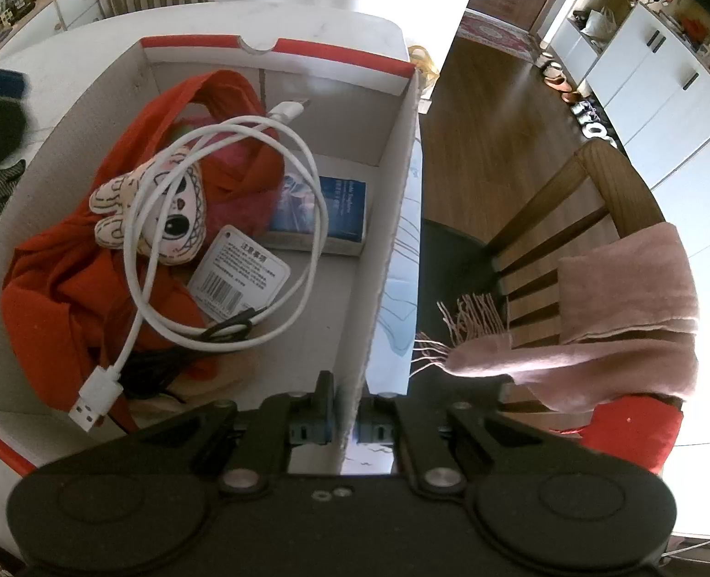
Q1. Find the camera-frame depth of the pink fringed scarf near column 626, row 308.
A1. about 0.312 metres

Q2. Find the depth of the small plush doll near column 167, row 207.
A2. about 0.117 metres

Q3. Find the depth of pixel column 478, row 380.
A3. about 0.533 metres

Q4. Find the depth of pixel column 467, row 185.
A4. about 1.221 metres

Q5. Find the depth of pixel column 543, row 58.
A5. about 1.707 metres

